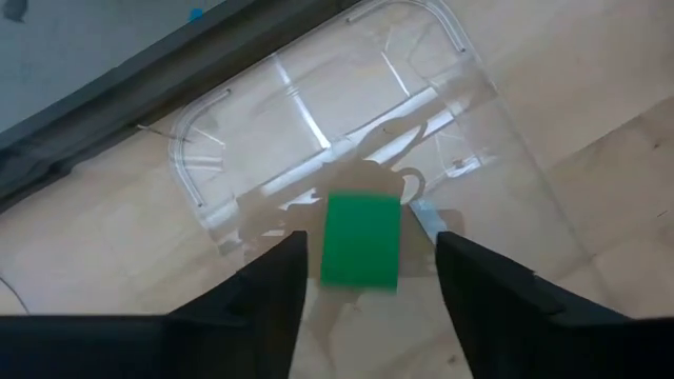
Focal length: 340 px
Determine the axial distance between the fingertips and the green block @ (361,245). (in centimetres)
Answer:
2.0 centimetres
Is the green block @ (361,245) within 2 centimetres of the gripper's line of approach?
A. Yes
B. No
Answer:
A
